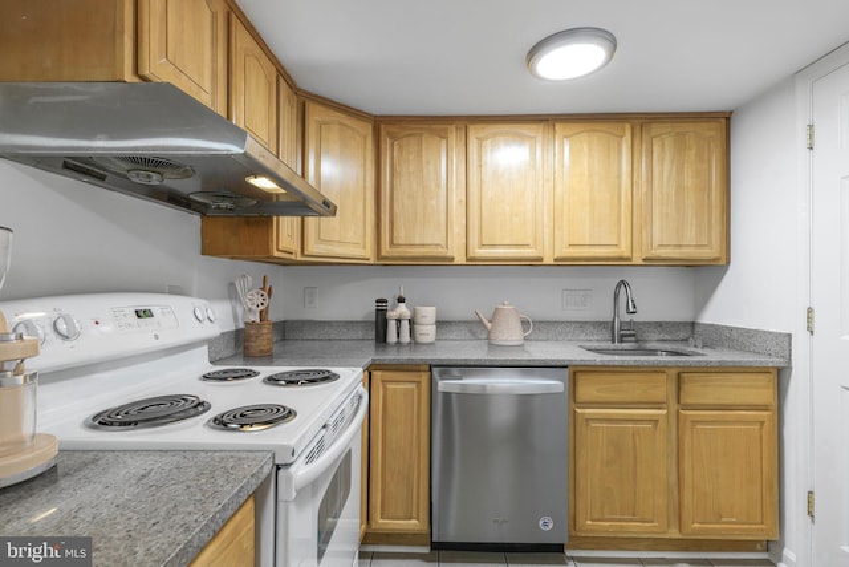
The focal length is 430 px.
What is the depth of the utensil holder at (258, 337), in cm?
194.4
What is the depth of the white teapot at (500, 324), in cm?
236.5
